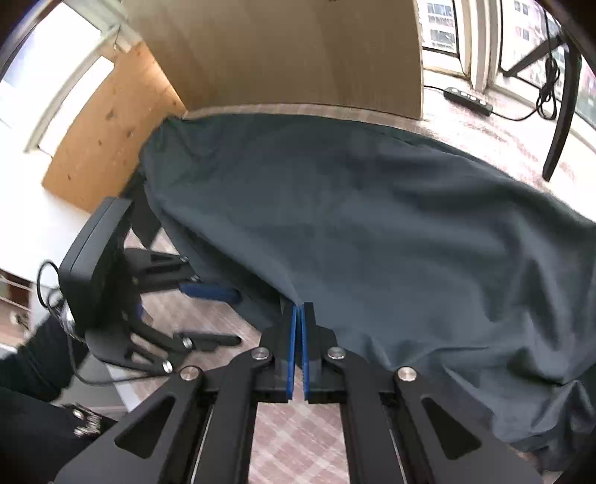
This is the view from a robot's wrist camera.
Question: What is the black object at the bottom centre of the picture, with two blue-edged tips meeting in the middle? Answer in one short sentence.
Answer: It is a gripper with its two fingers closed together.

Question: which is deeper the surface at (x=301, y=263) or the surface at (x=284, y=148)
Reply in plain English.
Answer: The surface at (x=284, y=148) is deeper.

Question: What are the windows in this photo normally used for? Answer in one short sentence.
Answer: They let daylight into the room and let people see outside.

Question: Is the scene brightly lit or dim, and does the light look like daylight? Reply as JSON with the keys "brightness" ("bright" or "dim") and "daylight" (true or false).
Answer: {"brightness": "bright", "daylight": true}

